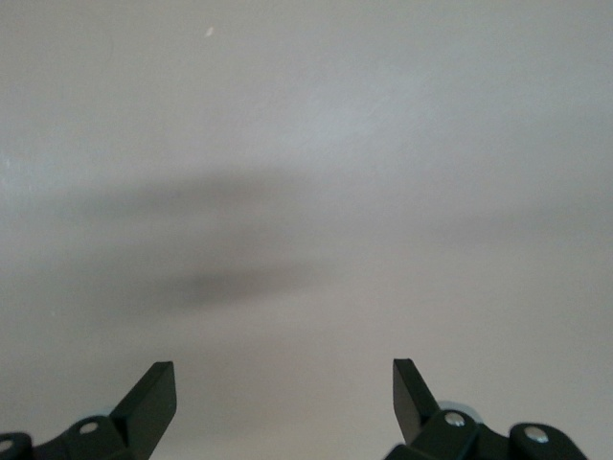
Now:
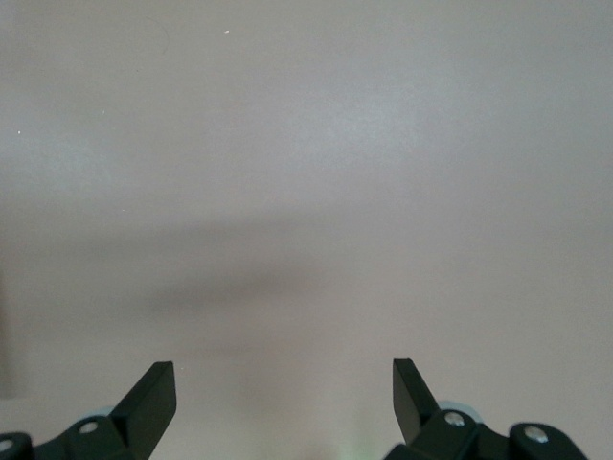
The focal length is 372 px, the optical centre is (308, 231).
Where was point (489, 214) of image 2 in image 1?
[592, 300]
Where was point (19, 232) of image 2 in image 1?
out of view
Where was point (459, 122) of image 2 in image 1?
[557, 173]
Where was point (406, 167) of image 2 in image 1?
[479, 240]
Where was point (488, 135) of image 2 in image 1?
[598, 191]
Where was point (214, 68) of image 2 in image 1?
[183, 96]
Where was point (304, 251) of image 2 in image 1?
[329, 363]
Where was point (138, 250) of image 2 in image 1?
[77, 373]
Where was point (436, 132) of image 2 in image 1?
[524, 189]
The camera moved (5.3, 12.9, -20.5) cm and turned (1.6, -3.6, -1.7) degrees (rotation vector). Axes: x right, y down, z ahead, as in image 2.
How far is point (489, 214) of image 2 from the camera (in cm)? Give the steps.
Same point in image 1: (592, 300)
Lens distortion: small
Without the rotation = (592, 300) rotated by (-1.6, 3.6, 1.7) degrees = (630, 324)
Parallax in x = 630 - 489 = 141 px
Pixels from centre = 630 - 308 = 322 px
Depth = (focal length · move right - pixels from centre · move ahead) / parallax = (372 · 5.3 - 322 · (-20.5)) / 141 = (1971.6 - (-6601)) / 141 = 8572.6 / 141 = 60.8 cm
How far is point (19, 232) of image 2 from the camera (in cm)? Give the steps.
Same point in image 1: out of view, so can't triangulate
Depth by eye ≈ 61.5 cm
